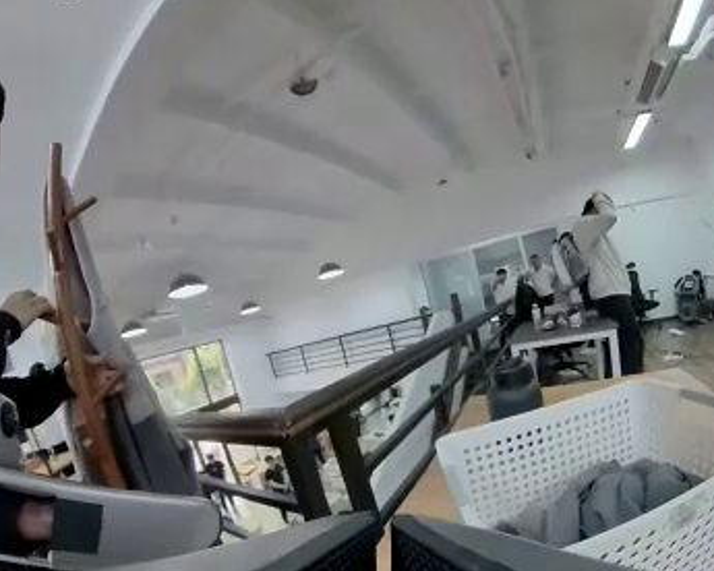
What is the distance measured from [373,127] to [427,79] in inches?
35.24

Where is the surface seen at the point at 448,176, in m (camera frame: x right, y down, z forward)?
(1.582, -1.983, 5.546)

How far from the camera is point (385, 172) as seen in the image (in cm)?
499.1

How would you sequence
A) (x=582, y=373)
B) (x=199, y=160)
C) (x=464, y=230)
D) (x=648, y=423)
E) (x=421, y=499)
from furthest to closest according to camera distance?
(x=464, y=230) > (x=199, y=160) > (x=582, y=373) > (x=421, y=499) > (x=648, y=423)

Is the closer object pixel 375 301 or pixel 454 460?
pixel 454 460

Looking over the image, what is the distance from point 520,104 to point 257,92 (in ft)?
9.587

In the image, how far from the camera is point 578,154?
181.22 inches

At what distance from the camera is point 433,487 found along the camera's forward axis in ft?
1.814

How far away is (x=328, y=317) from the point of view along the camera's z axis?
6.697 metres

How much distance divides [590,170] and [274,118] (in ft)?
15.861

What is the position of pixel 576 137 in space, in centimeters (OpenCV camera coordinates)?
(349.5, -263.4, 449.2)

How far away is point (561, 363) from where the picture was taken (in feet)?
9.901

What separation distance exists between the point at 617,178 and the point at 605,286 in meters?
3.798

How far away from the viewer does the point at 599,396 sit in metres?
0.342

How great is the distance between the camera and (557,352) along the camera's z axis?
309.0 cm

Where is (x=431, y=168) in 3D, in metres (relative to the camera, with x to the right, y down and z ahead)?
(1.187, -1.955, 5.138)

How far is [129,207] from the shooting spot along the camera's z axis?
3611 millimetres

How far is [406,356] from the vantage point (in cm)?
96.9

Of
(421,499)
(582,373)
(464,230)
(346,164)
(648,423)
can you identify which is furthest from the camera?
(464,230)

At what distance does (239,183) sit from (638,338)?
4.609 metres

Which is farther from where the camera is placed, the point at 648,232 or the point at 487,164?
the point at 487,164

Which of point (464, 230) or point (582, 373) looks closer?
point (582, 373)

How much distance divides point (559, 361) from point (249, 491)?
353.0 centimetres
